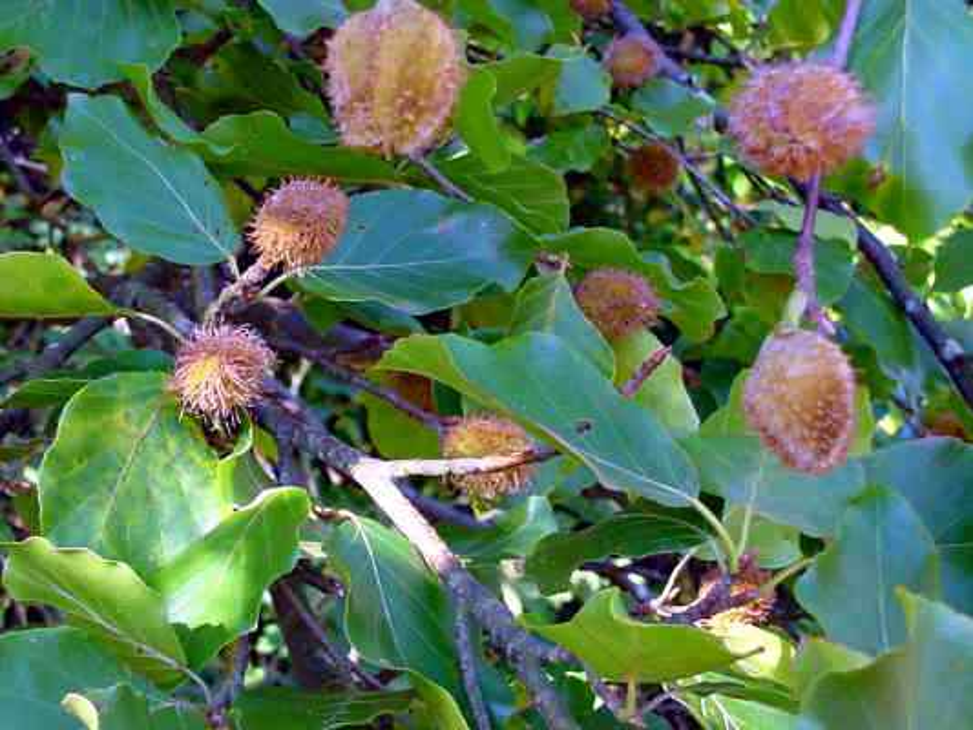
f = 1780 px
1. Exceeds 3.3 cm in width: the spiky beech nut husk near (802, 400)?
no
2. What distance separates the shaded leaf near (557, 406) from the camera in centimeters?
34.4
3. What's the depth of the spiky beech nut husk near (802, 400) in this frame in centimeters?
31.1
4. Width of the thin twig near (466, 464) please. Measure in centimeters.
0.3
